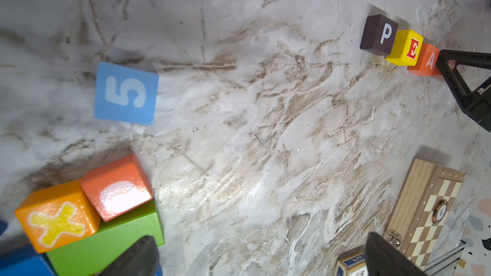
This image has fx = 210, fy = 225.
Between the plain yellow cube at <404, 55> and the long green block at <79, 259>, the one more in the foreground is the long green block.
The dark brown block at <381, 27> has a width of 33 millimetres.
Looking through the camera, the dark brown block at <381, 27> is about 200 millimetres away.
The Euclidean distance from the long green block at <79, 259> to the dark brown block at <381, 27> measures 289 millimetres.
